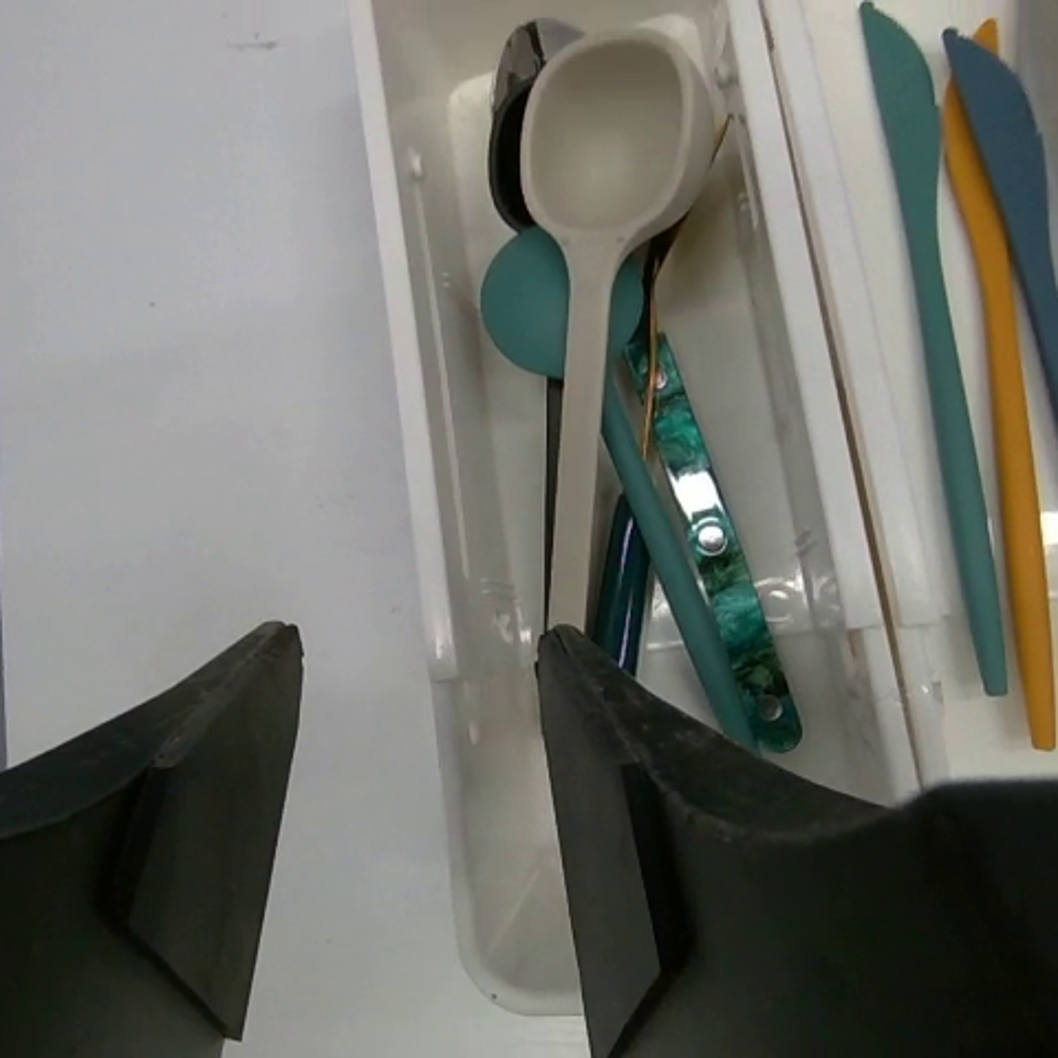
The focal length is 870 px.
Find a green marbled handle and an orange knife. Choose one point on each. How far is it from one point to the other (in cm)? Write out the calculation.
Green marbled handle: pixel (706, 530), depth ~ 22.6 cm
Orange knife: pixel (1003, 441), depth ~ 21.0 cm
Offset in the image plane ~ 7.2 cm
Depth offset = 22.6 - 21.0 = 1.6 cm
Straight-line distance = sqrt(offset in the image plane**2 + depth offset**2) = sqrt(7.2**2 + 1.6**2) = 7.4 cm
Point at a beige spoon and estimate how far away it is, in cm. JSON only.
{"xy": [607, 133], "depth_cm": 20.8}
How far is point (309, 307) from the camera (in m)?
0.293
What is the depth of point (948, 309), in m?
0.218
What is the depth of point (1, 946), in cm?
5.6
